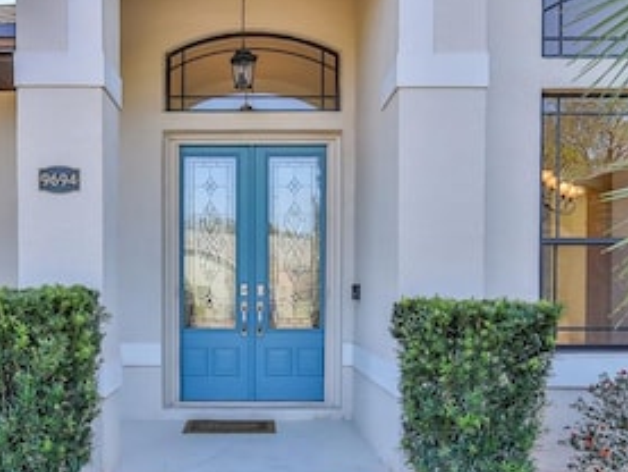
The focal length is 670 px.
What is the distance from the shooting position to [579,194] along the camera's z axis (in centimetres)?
586

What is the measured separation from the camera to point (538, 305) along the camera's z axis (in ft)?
13.3

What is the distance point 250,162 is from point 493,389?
13.2 ft

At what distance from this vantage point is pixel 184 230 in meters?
7.07

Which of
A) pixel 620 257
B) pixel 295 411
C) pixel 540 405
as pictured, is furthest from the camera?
pixel 295 411

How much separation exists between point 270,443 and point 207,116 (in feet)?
11.0

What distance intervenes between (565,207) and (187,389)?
402 centimetres

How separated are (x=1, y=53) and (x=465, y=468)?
17.1 ft

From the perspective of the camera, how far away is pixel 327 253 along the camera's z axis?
7.05 m

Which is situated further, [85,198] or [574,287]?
[574,287]

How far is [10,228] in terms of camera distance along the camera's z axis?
22.1 feet

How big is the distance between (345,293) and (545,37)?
2891 millimetres

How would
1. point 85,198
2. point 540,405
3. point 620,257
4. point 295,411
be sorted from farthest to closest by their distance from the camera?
point 295,411
point 620,257
point 85,198
point 540,405

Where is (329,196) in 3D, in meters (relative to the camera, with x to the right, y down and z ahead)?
(0.15, -0.38, 7.11)

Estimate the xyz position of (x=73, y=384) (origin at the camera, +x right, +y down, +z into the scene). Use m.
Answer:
(-1.51, 0.93, 4.05)

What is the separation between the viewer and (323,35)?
282 inches

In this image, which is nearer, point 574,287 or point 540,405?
point 540,405

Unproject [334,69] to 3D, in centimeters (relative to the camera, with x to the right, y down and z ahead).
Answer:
(19, -169, 731)

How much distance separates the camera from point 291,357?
22.9 ft

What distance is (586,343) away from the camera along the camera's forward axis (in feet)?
18.7

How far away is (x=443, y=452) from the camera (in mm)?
3902

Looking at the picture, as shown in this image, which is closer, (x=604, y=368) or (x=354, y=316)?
(x=604, y=368)

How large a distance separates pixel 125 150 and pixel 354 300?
278cm
